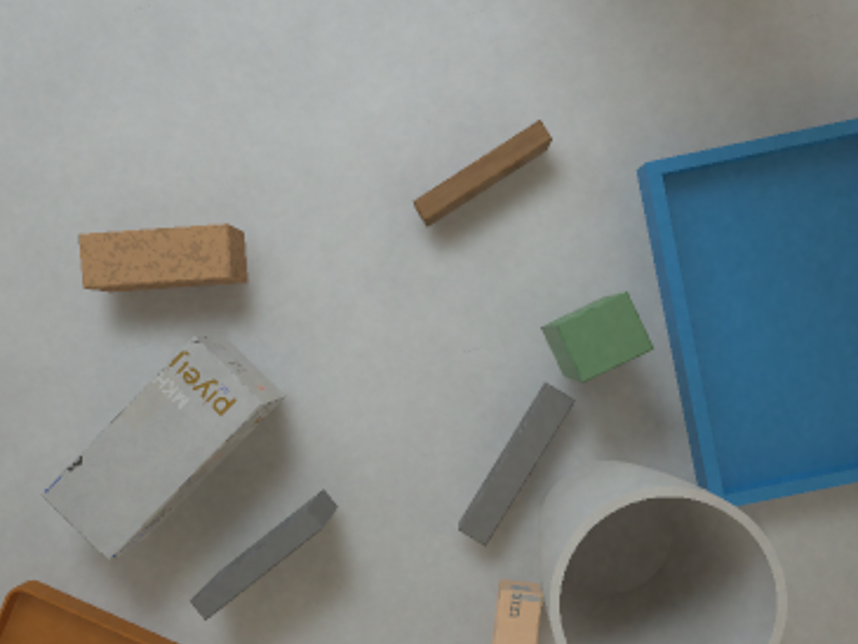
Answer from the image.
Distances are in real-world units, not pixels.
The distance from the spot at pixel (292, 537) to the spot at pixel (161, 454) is 6.4 cm.
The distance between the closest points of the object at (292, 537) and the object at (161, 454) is 3.5 cm.
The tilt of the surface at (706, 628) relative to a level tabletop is 87°.
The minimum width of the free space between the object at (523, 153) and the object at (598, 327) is 6.6 cm.
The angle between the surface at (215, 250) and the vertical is 88°.
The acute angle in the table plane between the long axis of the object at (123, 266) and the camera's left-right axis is 4°.
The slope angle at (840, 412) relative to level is 0°.
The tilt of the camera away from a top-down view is 2°.
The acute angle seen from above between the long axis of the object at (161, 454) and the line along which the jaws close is 46°.
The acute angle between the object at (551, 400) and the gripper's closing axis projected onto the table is 59°.
